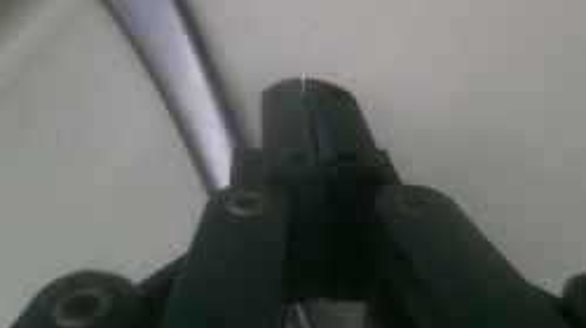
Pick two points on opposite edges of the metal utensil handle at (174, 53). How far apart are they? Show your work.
Real size ≈ 1.4 cm
Opposite edges: (146, 70), (199, 40)
Apparent size = √((199 − 146)² + (70 − 40)²) = 61 px
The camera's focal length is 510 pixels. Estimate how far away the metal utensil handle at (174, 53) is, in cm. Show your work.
Distance = focal length × real size / apparent size = 510 × 1.4 / 61 = 11.7 cm
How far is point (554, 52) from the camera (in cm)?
11.3
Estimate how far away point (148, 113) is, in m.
0.117
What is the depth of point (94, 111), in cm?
11.8
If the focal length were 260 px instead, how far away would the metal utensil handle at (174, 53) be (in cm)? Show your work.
Distance = focal length × real size / apparent size = 260 × 1.4 / 61 = 6.0 cm
